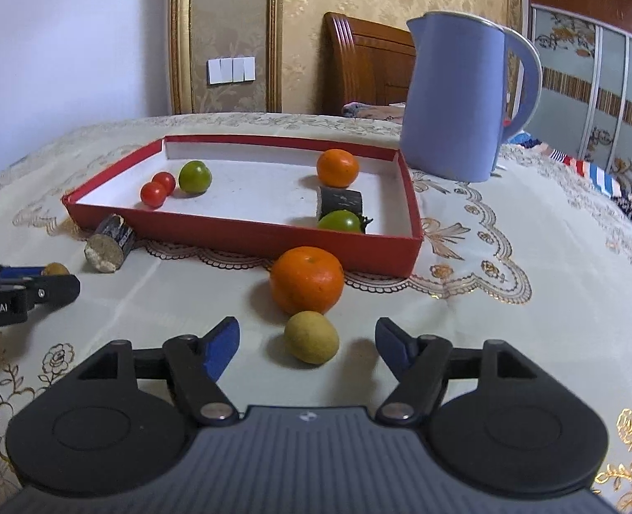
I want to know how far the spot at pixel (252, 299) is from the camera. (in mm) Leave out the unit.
194

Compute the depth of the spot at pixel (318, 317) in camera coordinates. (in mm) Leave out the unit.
156

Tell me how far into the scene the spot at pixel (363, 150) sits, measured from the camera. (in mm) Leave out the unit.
348

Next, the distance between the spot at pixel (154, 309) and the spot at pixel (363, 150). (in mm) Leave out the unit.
283

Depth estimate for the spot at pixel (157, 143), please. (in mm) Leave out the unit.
361

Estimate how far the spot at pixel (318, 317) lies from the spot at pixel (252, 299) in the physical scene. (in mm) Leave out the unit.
57

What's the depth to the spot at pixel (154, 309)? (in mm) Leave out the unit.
179

